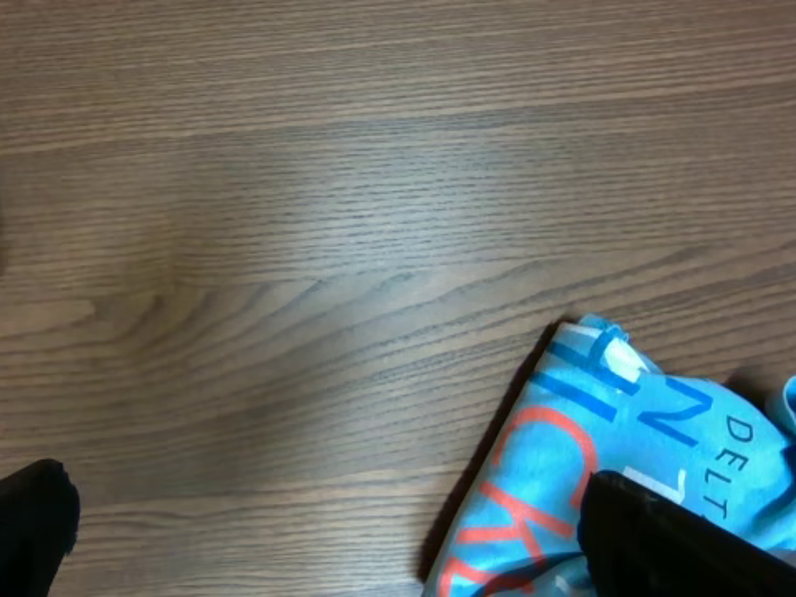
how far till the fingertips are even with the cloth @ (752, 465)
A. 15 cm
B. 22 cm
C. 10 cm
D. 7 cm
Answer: A
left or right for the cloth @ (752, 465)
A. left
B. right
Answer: B
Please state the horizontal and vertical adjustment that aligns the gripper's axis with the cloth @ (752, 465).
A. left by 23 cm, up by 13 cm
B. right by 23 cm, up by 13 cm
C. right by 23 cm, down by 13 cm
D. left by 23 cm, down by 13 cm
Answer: C
